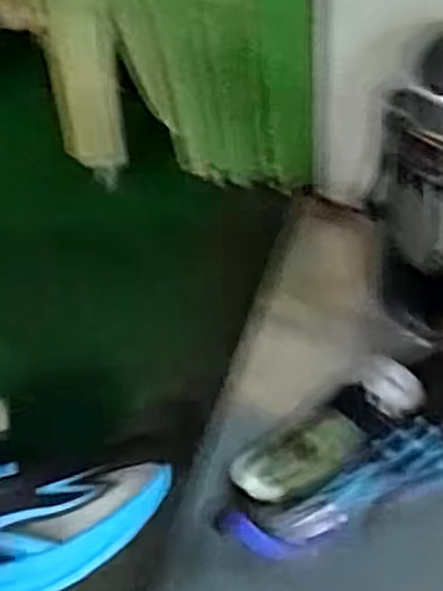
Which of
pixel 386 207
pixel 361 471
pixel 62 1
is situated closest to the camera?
pixel 361 471

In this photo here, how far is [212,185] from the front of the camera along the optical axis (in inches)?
26.84

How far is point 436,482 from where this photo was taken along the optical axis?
0.52 metres

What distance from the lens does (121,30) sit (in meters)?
0.61

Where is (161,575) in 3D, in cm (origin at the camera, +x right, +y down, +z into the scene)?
(-4.1, 19.8, 56.6)

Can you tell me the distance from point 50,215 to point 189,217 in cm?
13.0

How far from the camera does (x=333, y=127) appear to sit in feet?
1.93

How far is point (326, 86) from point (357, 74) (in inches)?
1.22

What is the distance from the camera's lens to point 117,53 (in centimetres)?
63.8

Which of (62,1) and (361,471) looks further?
(62,1)

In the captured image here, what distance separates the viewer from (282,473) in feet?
1.53

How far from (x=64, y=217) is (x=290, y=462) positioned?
356 millimetres

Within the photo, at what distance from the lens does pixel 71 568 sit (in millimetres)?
437

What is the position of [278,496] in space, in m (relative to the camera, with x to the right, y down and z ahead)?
(0.034, 0.118, 0.461)

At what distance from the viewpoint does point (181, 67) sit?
61.5 cm

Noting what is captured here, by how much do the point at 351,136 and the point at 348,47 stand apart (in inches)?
3.17

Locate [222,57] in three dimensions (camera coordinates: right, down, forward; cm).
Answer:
(0.2, -17.6, 59.0)

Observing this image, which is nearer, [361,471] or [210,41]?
[361,471]

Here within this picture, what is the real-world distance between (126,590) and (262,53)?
39.1 cm

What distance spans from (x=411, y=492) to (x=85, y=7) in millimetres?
425

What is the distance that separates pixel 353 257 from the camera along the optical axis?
2.059 ft

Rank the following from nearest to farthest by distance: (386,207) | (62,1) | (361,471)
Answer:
(361,471)
(386,207)
(62,1)
